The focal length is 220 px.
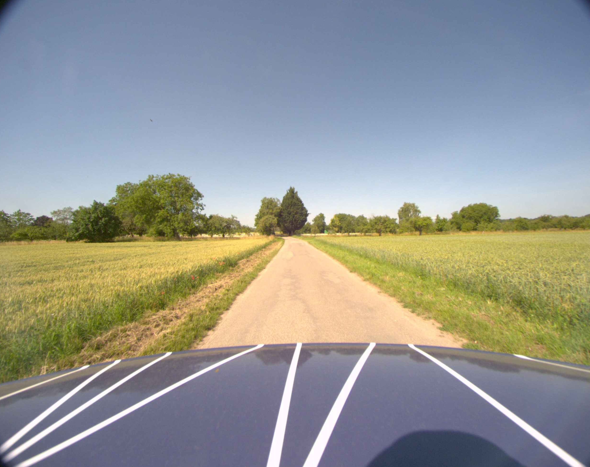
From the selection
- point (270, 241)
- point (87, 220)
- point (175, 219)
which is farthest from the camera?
point (175, 219)

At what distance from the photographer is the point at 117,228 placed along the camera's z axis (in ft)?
135

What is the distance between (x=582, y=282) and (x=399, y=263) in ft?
15.3

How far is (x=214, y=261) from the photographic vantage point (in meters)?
10.2

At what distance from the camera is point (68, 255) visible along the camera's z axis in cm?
1882

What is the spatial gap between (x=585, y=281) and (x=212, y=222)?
48.9 m

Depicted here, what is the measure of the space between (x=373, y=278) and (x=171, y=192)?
53171mm

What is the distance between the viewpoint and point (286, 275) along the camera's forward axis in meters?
8.86

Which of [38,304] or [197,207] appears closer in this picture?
[38,304]

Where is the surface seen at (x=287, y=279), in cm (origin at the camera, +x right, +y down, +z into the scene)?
(-28, 170, 799)

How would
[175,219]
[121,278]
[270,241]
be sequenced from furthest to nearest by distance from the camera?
[175,219]
[270,241]
[121,278]

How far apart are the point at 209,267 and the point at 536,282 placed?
912 cm

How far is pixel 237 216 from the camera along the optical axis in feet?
162

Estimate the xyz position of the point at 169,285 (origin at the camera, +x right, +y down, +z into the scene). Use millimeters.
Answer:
(-3233, 1326, 5664)

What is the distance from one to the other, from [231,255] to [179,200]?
1532 inches

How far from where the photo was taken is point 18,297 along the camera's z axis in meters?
5.49

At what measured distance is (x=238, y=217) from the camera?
162ft

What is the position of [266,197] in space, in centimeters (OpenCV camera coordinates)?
(-1008, -1288, 7863)

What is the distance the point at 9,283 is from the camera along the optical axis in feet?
25.3

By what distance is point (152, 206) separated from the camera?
4673 cm

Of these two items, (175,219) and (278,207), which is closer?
(175,219)

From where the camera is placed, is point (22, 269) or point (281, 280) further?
point (22, 269)

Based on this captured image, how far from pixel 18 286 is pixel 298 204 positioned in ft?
245
